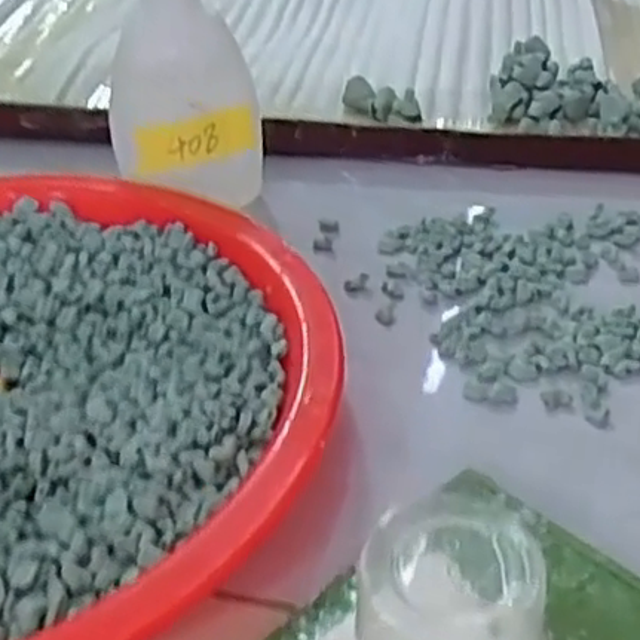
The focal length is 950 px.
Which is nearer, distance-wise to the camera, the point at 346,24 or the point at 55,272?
the point at 55,272

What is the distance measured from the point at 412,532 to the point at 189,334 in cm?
8.1

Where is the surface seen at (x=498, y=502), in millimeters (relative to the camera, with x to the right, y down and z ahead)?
(37, 38, 198)

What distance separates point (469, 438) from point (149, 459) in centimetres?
7.4

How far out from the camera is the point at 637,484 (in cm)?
21.0

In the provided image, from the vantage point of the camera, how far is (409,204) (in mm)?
309

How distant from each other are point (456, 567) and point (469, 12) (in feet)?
1.034

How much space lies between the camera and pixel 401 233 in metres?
0.292

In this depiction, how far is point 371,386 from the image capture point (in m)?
0.241

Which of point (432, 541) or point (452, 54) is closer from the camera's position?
point (432, 541)

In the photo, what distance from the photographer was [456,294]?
0.267 metres

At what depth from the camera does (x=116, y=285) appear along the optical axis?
0.865ft

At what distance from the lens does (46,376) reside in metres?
0.242

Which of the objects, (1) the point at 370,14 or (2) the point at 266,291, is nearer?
(2) the point at 266,291

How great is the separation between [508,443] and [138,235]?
0.124 metres

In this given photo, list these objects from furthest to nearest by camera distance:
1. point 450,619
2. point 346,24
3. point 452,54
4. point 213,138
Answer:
point 346,24 → point 452,54 → point 213,138 → point 450,619

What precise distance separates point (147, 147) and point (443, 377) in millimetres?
121

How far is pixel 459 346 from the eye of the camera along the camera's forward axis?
0.248m

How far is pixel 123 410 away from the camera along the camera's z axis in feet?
0.691

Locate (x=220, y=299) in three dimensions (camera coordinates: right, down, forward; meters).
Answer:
(-0.026, -0.005, 0.250)

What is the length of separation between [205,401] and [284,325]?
3.3 cm

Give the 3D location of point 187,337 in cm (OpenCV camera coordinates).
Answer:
(-3.3, 0.4, 24.2)

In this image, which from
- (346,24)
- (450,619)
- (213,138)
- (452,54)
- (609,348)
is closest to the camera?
(450,619)
